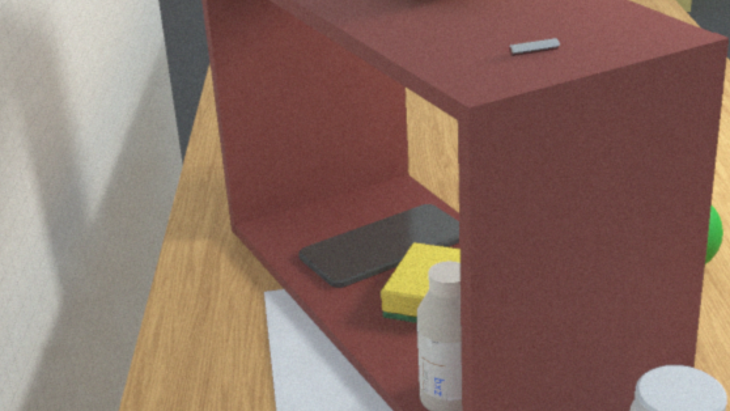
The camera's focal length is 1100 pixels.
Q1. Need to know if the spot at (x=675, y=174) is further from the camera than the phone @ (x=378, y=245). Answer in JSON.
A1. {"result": false}

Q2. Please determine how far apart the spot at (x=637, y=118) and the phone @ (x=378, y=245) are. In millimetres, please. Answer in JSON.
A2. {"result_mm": 400}

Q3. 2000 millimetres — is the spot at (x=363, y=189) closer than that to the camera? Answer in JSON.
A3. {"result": true}

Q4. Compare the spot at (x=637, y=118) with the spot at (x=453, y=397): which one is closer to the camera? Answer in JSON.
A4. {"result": "spot at (x=637, y=118)"}

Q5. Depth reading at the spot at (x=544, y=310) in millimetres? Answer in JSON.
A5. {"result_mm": 732}

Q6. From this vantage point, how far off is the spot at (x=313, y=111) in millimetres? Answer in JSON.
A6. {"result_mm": 1110}

